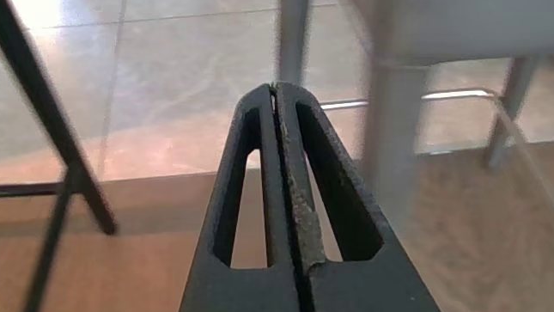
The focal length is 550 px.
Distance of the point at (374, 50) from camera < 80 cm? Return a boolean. True
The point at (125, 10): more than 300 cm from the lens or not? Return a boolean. False
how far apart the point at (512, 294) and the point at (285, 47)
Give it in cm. About 50.0 cm.
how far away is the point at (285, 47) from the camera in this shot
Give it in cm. About 82.3 cm.
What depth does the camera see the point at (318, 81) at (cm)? About 126.5 cm.
